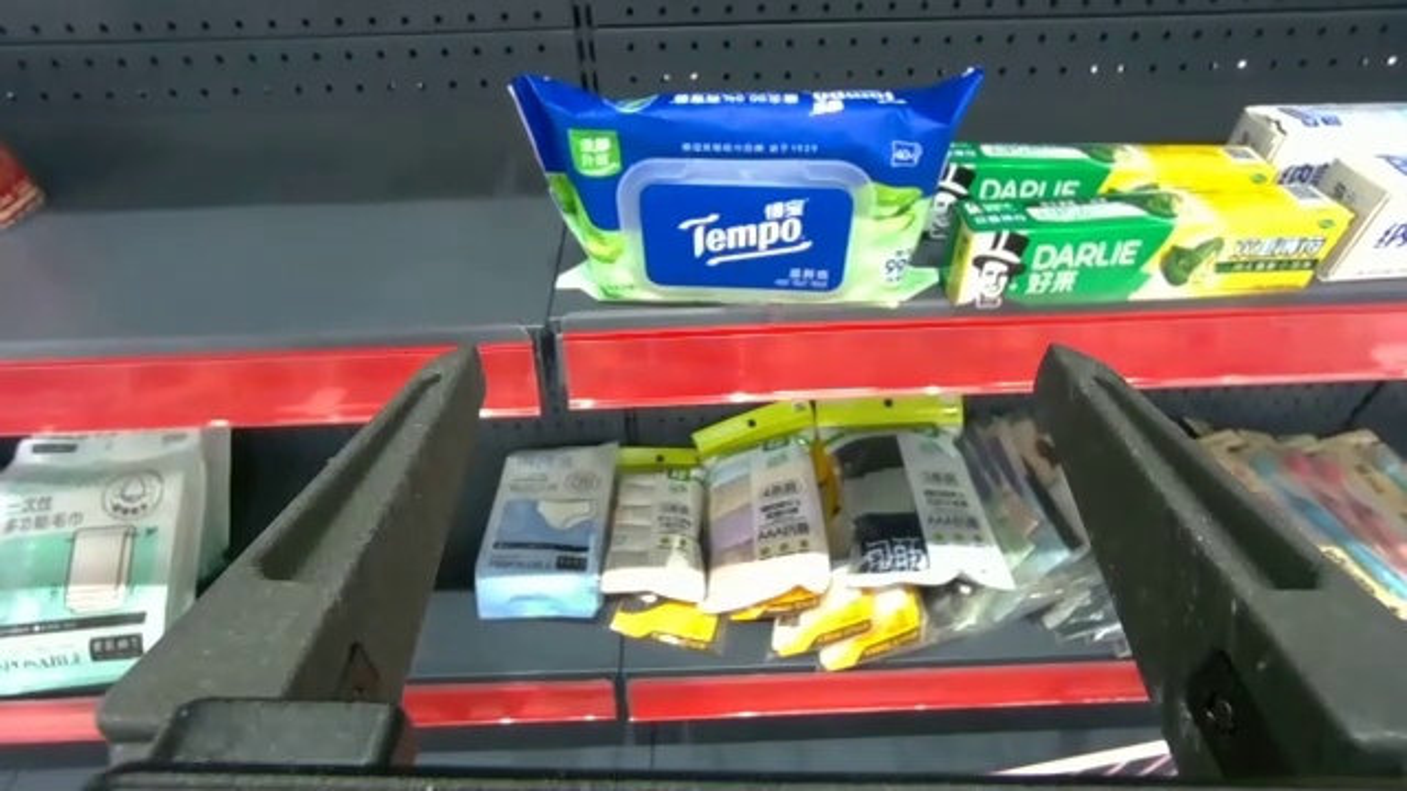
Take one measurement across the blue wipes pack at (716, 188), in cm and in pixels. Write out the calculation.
Actual size ≈ 17.3 cm
Opposite edges: (551, 190), (936, 186)
Size in pixels = √((936 - 551)² + (190 - 186)²) = 385 px
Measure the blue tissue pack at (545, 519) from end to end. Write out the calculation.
Actual size ≈ 17.5 cm
Opposite edges: (535, 615), (553, 451)
Size in pixels = √((553 - 535)² + (615 - 451)²) = 165 px
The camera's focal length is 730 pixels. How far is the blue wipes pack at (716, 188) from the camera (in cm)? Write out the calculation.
Depth = focal length · actual size / size in pixels = 730 · 17.3 / 385 = 32.8 cm
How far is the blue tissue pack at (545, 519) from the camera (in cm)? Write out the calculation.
Depth = focal length · actual size / size in pixels = 730 · 17.5 / 165 = 77.4 cm
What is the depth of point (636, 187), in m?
0.32
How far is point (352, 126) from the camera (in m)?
0.55
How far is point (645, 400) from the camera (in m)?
0.37
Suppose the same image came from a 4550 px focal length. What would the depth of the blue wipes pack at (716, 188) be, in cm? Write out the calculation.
Depth = focal length · actual size / size in pixels = 4550 · 17.3 / 385 = 204.5 cm
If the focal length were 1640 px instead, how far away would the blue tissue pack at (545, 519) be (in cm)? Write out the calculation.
Depth = focal length · actual size / size in pixels = 1640 · 17.5 / 165 = 173.9 cm
